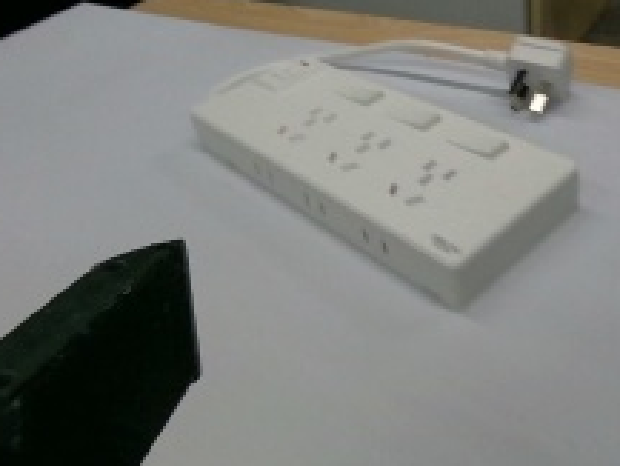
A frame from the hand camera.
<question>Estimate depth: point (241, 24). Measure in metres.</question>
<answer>Close to 0.604 m.</answer>
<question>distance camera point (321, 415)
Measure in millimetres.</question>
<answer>Depth: 227 mm.</answer>
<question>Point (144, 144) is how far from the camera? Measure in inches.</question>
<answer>Depth: 16.3 in.</answer>
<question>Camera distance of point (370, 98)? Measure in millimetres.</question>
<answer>345 mm from the camera.</answer>
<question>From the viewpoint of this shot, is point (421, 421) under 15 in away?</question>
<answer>Yes</answer>
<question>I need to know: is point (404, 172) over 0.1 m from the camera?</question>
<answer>Yes</answer>
